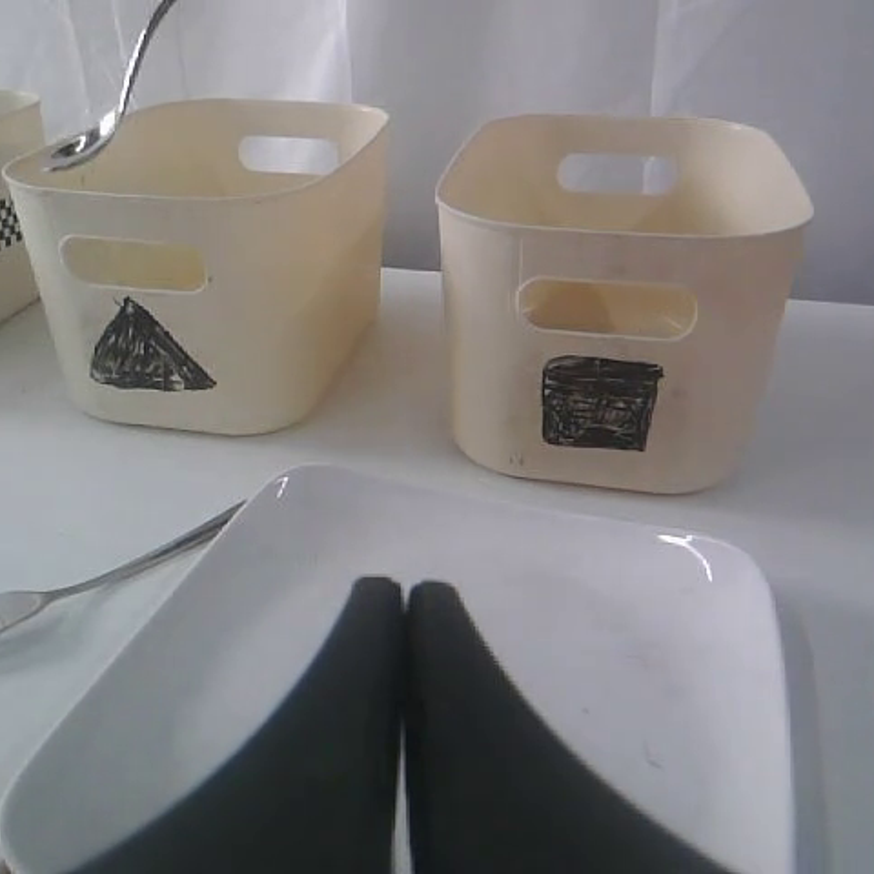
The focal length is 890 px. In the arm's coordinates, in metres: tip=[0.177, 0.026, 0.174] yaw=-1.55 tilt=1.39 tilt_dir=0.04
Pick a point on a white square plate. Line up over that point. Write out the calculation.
White square plate: pixel (589, 601)
Spot straight below the gripper: below the image
Error right in the image ≈ 0.071 m
Error up in the image ≈ 0.197 m
Image right, in the arm's axes = (cos(yaw), sin(yaw)) = (cos(-1.55), sin(-1.55)) = (0.021, -1.000)
Image up, in the arm's axes = (-sin(yaw), cos(yaw)) = (1.000, 0.021)
Move = error right × image right + error up × image up = 0.071 × (0.021, -1.000) + 0.197 × (1.000, 0.021) = (0.198, -0.067) m
Goal = tip + move = (0.177, 0.026) + (0.198, -0.067) = (0.375, -0.041) m
Distance to move = √(0.198² + (-0.067)²) = 0.209 m
Lined up to begin with (within 0.02 m)? 0.209 ≥ 0.02, so no
